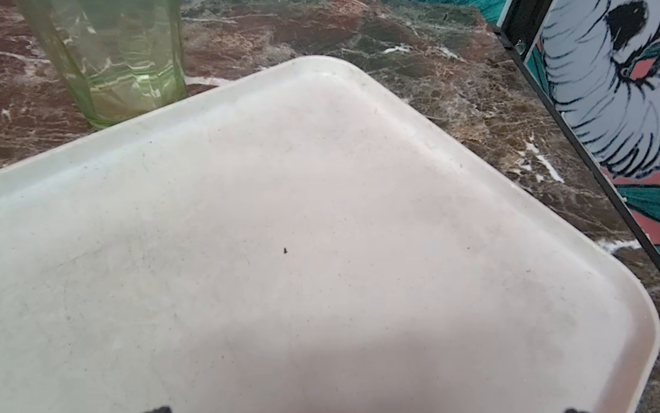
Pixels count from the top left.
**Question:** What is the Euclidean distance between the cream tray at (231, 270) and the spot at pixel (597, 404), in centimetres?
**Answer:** 17.9 centimetres.

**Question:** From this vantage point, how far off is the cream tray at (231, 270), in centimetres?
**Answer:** 19.7 centimetres.

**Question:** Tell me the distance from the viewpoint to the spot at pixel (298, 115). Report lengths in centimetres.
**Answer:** 27.5 centimetres.

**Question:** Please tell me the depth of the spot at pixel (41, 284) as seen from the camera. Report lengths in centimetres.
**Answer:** 18.7 centimetres.

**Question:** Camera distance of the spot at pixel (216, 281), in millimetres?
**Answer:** 194 millimetres.

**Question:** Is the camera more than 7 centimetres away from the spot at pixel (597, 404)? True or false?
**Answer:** True.

